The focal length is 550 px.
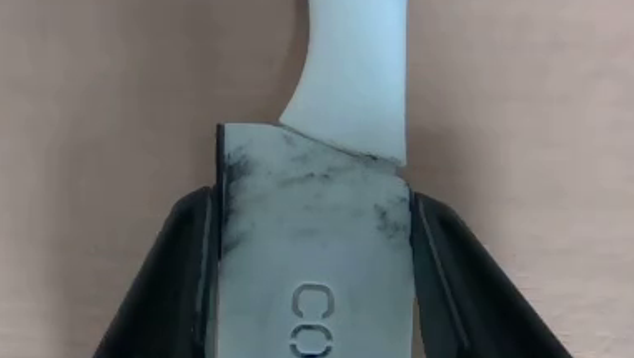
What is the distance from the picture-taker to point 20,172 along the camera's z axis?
0.141m

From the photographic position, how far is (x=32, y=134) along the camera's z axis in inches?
5.61

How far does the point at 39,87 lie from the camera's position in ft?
0.468

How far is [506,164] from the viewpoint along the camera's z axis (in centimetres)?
14.4

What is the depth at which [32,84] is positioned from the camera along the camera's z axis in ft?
0.468

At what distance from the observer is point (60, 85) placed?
14.2 centimetres

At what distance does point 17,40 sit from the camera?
14.2 centimetres

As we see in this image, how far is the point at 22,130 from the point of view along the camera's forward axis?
0.142m
